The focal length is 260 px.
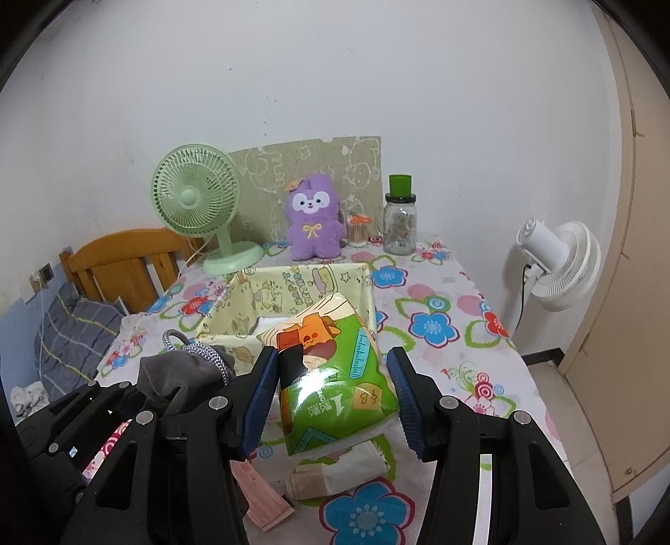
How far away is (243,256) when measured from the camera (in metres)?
0.626

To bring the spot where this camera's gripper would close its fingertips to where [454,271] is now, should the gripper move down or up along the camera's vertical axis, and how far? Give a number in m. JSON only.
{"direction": "up", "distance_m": 0.071}

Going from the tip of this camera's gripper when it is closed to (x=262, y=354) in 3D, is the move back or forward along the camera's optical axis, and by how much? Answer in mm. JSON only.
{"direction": "back", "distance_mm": 21}

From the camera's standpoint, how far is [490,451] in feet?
0.198

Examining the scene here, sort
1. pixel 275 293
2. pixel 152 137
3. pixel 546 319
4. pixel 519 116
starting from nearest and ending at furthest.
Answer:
pixel 275 293 < pixel 519 116 < pixel 152 137 < pixel 546 319

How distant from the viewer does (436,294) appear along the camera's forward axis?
450 mm

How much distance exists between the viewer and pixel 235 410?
0.242ft

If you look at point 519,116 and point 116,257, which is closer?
point 519,116

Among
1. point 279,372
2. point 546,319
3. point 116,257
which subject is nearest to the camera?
point 279,372

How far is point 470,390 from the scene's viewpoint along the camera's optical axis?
26.8cm

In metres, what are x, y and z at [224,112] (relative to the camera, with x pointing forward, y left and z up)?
(0.545, 0.300, 0.481)

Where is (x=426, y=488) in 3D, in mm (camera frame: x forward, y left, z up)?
(178, -89, -190)

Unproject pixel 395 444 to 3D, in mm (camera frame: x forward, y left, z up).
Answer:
(227, -65, -163)

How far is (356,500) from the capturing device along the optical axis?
0.581 feet

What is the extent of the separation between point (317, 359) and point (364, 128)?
64.6 centimetres

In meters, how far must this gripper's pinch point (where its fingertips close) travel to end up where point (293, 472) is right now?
0.160

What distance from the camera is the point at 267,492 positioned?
18.1 cm

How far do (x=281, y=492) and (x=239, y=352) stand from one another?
152 mm

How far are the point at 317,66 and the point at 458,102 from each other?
1.275 feet

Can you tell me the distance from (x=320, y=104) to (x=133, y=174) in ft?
2.148

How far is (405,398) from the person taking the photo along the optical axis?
87mm

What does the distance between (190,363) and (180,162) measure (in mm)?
500

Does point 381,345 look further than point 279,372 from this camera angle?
Yes

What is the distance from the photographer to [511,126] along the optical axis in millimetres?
513

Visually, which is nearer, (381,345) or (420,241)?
(381,345)

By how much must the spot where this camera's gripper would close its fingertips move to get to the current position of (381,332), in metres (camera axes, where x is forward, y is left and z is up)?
(0.248, -0.071, -0.031)

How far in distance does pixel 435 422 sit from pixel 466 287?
0.453m
